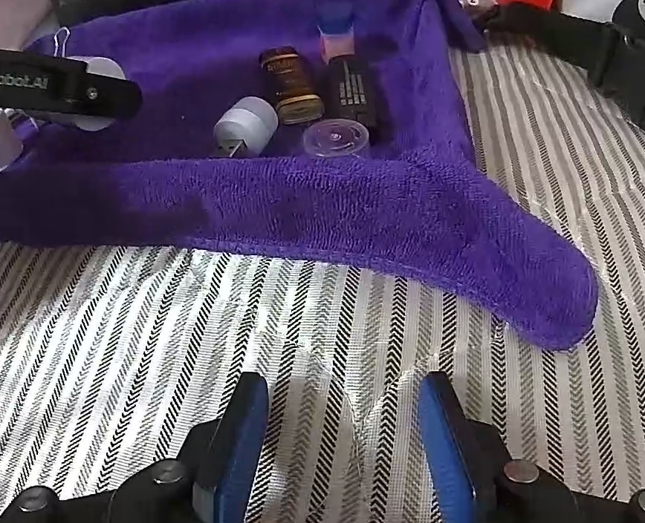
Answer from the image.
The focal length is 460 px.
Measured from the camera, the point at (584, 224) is 15.9 cm away.
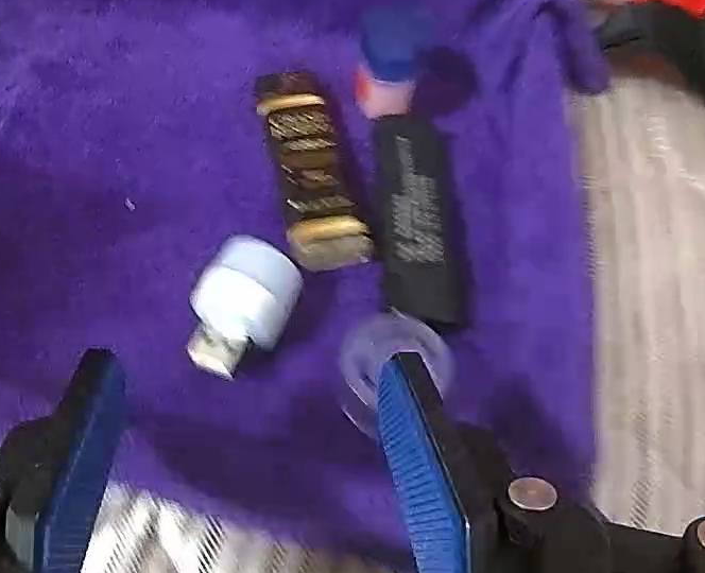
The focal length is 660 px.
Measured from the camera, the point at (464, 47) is 24.2 cm away.
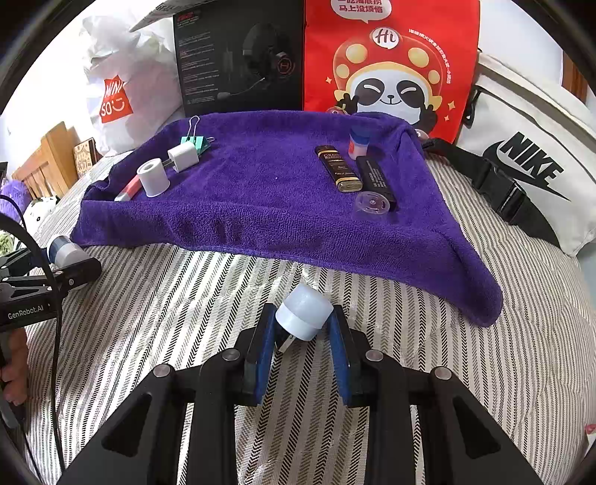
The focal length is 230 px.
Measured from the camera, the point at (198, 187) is 20.0 cm away.
